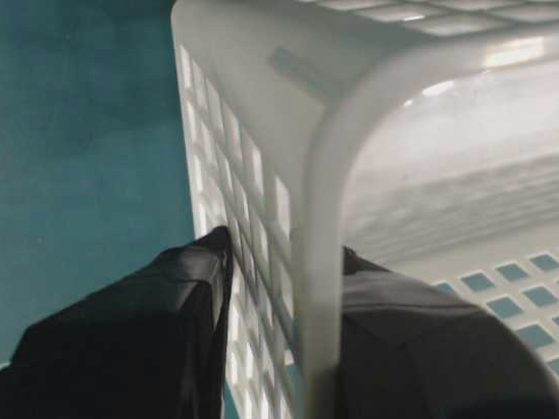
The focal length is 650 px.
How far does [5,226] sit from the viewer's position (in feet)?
0.65

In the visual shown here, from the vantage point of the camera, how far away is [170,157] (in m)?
0.21

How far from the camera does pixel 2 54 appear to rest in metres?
0.17

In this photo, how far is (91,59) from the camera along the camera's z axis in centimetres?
18.5

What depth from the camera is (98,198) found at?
0.671 ft

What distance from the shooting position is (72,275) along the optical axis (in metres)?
0.21

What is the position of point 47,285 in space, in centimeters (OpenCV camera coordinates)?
(-7.6, 2.5, 21.1)

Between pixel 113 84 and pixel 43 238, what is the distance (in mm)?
54

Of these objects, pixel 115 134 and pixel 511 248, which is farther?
pixel 511 248

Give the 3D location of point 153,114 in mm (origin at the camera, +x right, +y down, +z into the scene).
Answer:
(-39, -29, 199)

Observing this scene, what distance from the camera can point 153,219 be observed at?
215 mm

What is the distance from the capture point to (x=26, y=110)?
0.603 ft

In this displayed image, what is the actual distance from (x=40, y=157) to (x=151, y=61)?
4.3 cm

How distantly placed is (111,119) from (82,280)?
0.186 ft

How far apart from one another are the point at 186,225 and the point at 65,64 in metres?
0.07

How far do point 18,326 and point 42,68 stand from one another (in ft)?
0.28

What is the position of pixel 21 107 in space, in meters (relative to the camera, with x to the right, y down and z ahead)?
(-0.073, -0.029, 0.183)

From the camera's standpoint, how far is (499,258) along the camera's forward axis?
25.0 centimetres

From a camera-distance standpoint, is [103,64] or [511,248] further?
[511,248]

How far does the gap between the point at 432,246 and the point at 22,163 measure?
151mm

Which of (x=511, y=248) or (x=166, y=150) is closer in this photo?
(x=166, y=150)
